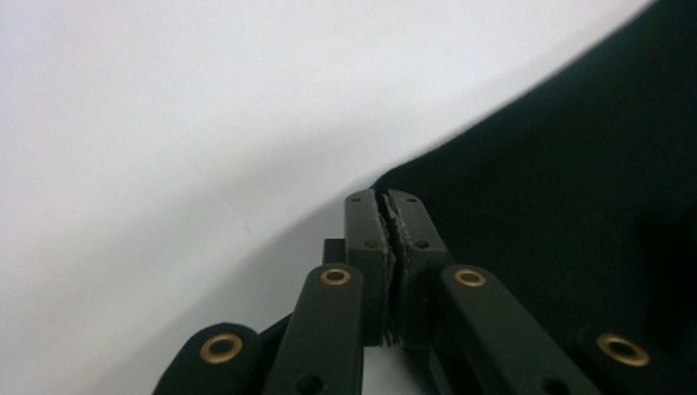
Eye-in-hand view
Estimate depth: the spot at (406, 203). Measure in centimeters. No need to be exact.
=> The spot at (406, 203) sits about 11 cm away.
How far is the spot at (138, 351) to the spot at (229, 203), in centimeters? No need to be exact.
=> Estimated: 6 cm.
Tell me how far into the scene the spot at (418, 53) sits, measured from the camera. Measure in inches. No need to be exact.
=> Approximately 7 in.
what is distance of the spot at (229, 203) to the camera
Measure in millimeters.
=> It's 142 mm away.
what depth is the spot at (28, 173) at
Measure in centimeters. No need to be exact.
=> The spot at (28, 173) sits about 14 cm away.
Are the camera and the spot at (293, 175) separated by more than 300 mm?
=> No
